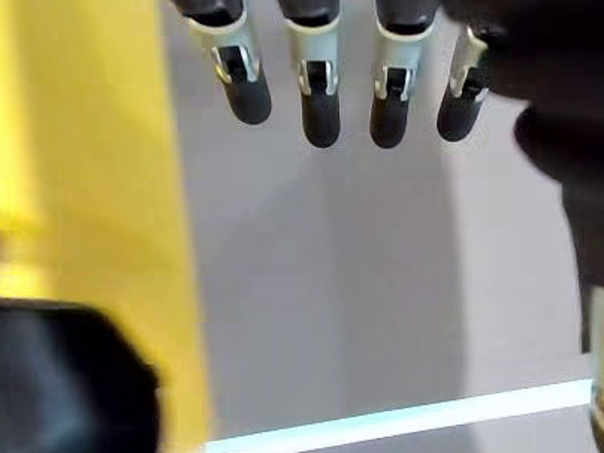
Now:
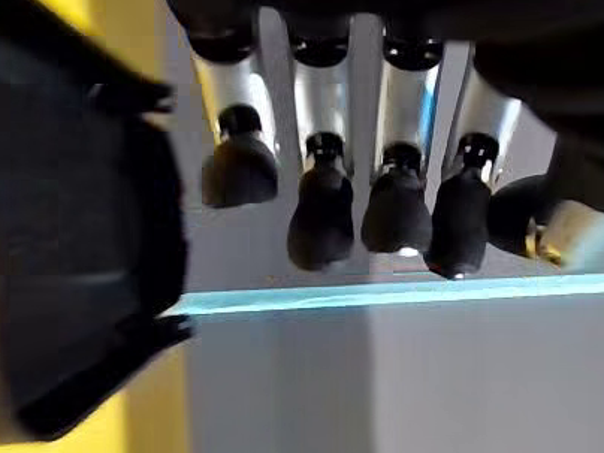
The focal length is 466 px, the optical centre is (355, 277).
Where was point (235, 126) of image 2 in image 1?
moved
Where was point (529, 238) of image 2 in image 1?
on the gripper
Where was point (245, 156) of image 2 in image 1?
moved
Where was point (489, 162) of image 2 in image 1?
moved
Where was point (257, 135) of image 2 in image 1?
moved
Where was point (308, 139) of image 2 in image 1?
moved
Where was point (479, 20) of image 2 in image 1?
on the gripper
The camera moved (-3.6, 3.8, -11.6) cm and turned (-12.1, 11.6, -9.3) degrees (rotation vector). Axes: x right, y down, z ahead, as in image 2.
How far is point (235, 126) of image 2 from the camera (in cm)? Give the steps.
In image 1: it moved, so can't triangulate
Depth by eye ≈ 13.2 cm
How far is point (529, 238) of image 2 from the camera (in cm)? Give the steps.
In image 1: it moves with the camera, so can't triangulate
Depth by eye ≈ 11.4 cm
